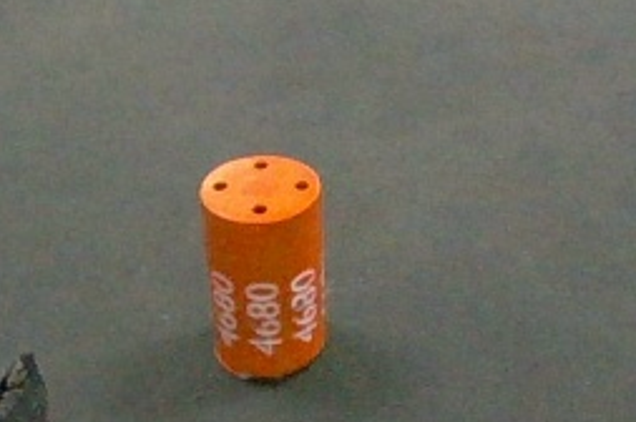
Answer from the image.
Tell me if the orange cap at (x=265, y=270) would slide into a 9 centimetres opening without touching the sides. yes
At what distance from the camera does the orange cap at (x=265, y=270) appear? 36.7 centimetres
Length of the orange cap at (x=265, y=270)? 8.7 centimetres
